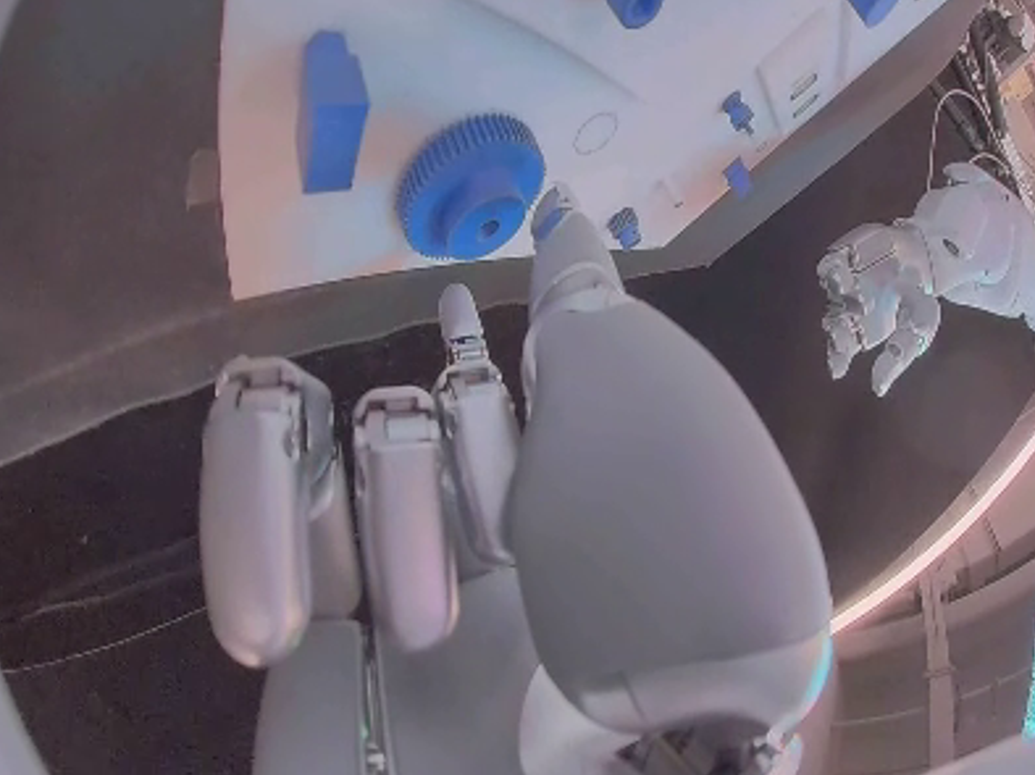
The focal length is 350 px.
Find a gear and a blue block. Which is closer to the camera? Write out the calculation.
Gear: pixel (474, 185), depth ≈ 11.3 cm
Blue block: pixel (329, 111), depth ≈ 5.5 cm
Comparison: 5.5 < 11.3
Answer: blue block
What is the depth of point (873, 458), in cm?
78.8
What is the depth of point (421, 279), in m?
0.19
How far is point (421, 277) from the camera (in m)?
0.18
